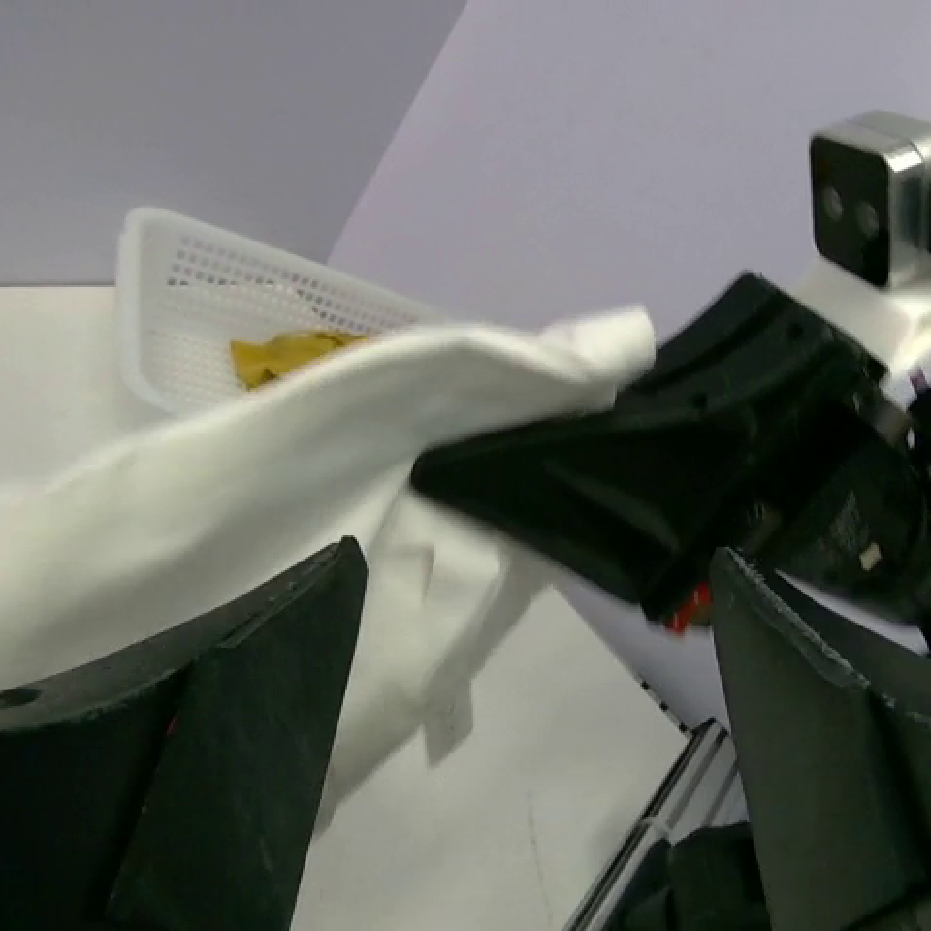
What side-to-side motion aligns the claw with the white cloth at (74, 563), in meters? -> 0.092 meters to the left
